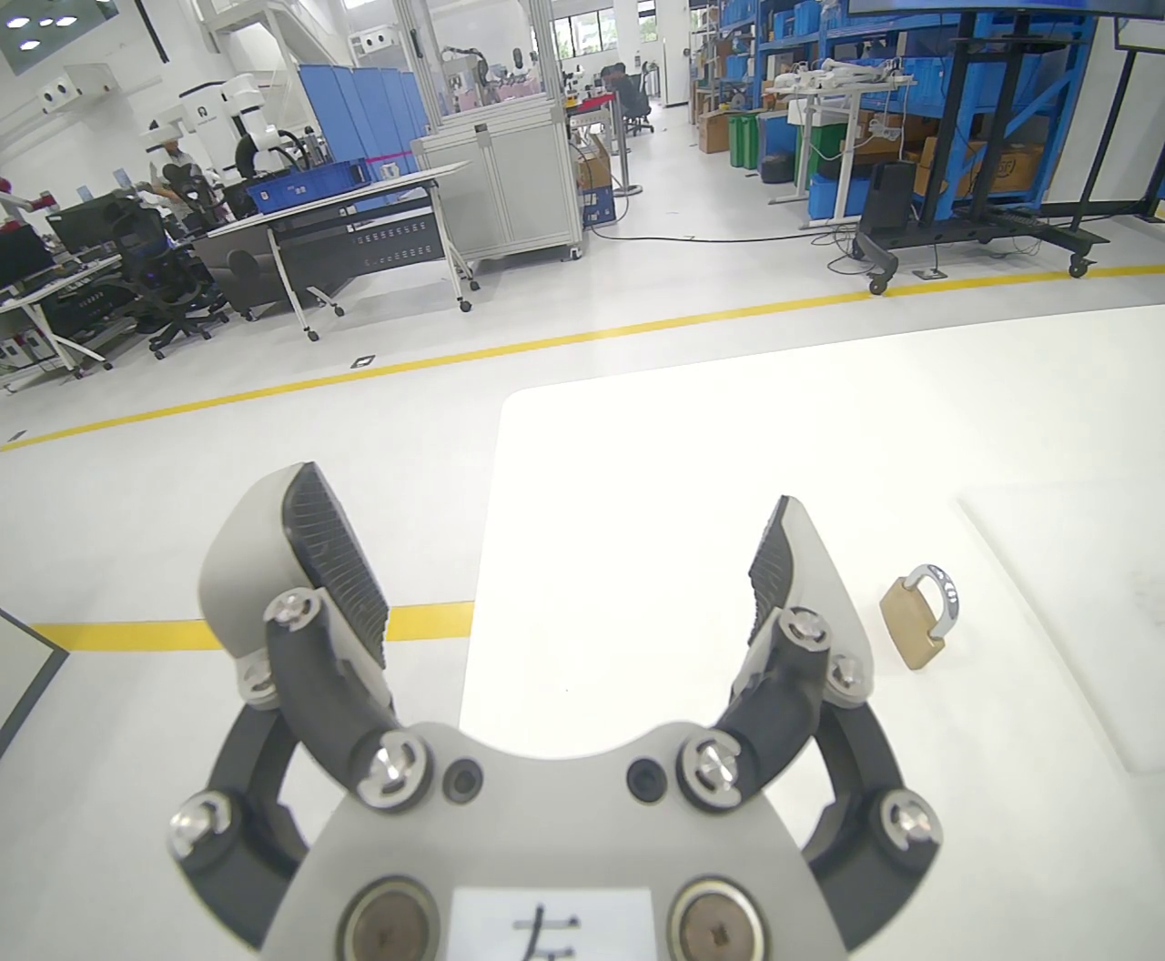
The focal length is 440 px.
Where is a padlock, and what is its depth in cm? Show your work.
Pixel: (916, 632)
Edges: (901, 578), (944, 646)
Apparent size = sqrt((944 - 901)^2 + (646 - 578)^2) = 80 px
Real size: about 4.1 cm
Distance from the camera = focal length * real size / apparent size = 440 * 4.1 / 80 = 22.5 cm
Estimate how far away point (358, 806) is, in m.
0.055
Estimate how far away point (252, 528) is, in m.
0.090
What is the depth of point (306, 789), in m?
0.814
